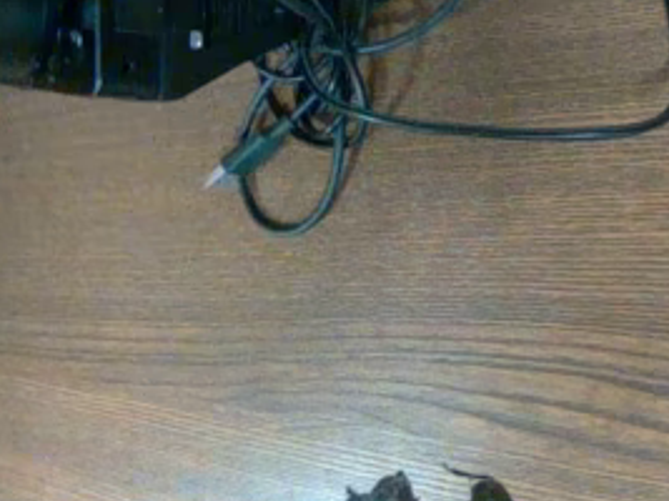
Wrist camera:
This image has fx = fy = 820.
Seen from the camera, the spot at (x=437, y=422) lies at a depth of 29.9 cm.
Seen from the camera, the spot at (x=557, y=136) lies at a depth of 26.6 cm.
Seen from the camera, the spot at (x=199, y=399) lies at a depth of 38.8 cm.
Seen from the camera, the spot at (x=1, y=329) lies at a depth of 50.5 cm.
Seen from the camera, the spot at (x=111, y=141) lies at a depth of 43.9 cm.
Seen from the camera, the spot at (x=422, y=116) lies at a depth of 30.6 cm.
